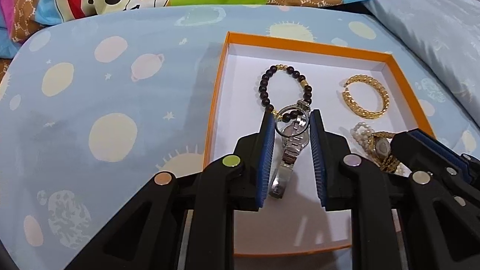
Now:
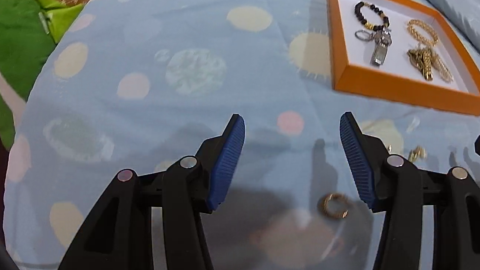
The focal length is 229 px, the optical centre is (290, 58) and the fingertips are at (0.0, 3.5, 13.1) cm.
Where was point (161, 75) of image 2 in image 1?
[46, 222]
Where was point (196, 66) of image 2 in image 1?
[67, 215]
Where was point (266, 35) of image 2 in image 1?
[126, 166]
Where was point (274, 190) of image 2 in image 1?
out of view
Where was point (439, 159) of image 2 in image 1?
out of view
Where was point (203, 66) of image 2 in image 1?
[72, 216]
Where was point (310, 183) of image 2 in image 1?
out of view
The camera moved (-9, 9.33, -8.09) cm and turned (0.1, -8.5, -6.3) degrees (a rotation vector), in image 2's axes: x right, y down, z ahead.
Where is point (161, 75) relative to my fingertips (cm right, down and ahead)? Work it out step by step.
Match in image 1: (46, 222)
Lens distortion: too large to triangulate
Estimated depth ≈ 16.2 cm
Right of the camera ≈ -10.3 cm
Down from the camera ≈ 1.4 cm
From the fingertips = (right, down, depth) − fingertips = (-10.3, 1.4, 16.2) − (0.0, 3.5, 13.1) = (-10.3, -2.1, 3.1) cm
Between the fingers? no
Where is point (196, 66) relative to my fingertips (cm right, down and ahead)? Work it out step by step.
Match in image 1: (67, 215)
Lens distortion: too large to triangulate
Estimated depth ≈ 17.7 cm
Right of the camera ≈ -7.8 cm
Down from the camera ≈ 0.7 cm
From the fingertips = (right, down, depth) − fingertips = (-7.8, 0.7, 17.7) − (0.0, 3.5, 13.1) = (-7.8, -2.8, 4.6) cm
Between the fingers? no
